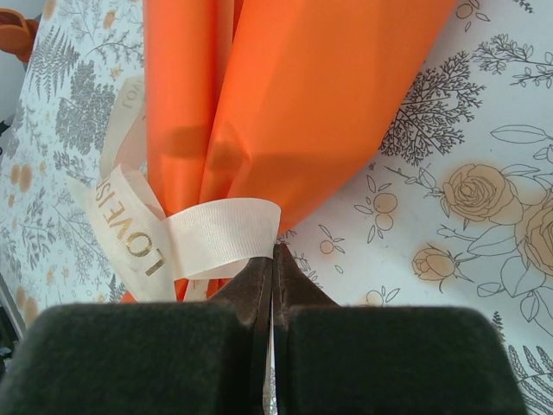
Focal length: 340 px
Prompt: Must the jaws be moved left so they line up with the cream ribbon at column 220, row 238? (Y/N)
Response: Y

